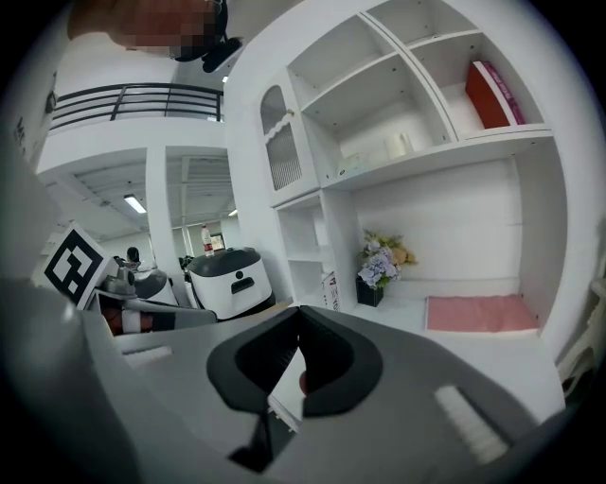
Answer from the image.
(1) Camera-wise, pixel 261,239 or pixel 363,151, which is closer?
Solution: pixel 363,151
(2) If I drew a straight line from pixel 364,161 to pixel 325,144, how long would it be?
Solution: about 8.0in
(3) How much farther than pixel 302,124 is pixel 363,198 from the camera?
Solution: about 6.7in
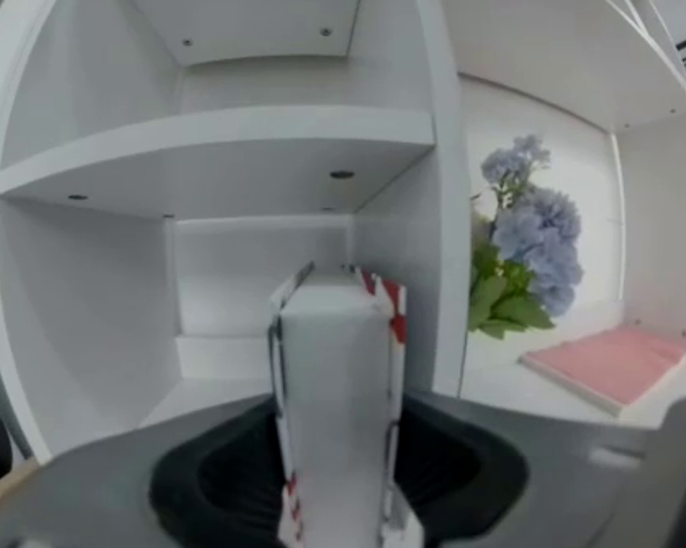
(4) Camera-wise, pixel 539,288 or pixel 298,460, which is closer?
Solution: pixel 298,460
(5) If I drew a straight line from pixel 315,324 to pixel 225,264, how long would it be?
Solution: about 11.4in
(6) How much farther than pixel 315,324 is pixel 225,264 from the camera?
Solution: about 9.6in
